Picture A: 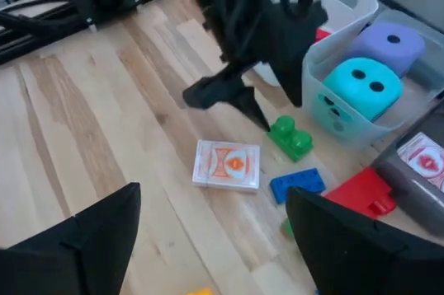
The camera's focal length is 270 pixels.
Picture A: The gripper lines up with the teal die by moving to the right.
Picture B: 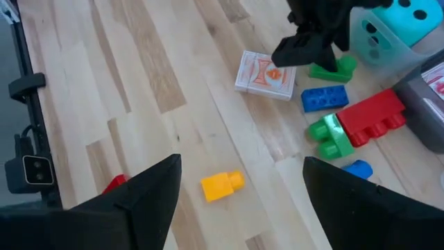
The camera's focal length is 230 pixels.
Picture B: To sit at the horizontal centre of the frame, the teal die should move left.
